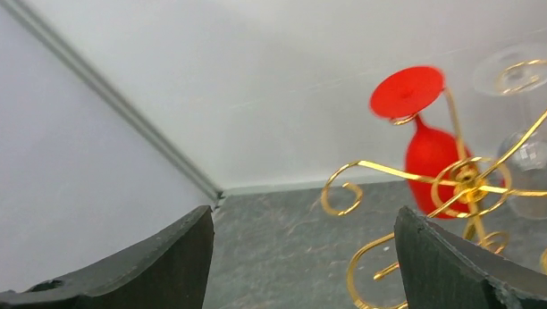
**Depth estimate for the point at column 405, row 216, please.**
roughly 13.3 cm

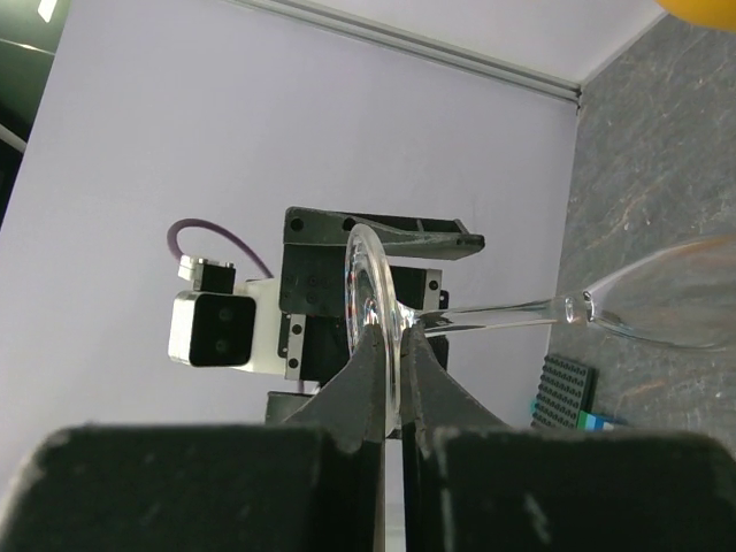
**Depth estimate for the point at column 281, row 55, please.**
roughly 91.7 cm

